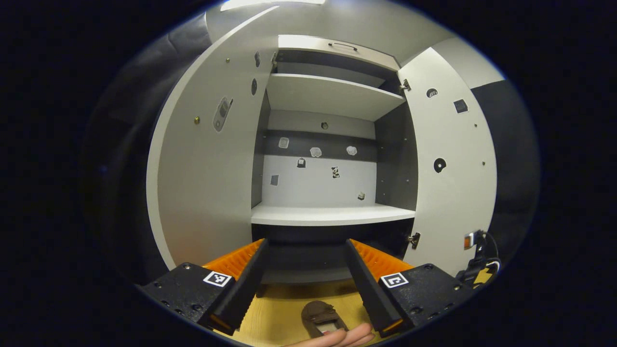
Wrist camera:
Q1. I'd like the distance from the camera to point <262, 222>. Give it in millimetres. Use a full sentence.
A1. The camera is separated from point <262, 222> by 306 mm.

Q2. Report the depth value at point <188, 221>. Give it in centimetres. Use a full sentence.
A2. In this image, the depth of point <188, 221> is roughly 9.2 cm.

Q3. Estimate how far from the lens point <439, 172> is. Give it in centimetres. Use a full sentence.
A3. Looking through the camera, point <439, 172> is about 28.1 cm away.

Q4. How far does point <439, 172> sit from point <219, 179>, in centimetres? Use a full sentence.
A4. In the real scene, point <219, 179> and point <439, 172> are separated by 45.0 cm, point to point.

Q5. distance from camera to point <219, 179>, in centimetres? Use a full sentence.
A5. The range from the camera to point <219, 179> is 15.6 cm.

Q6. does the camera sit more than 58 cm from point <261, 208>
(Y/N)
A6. N

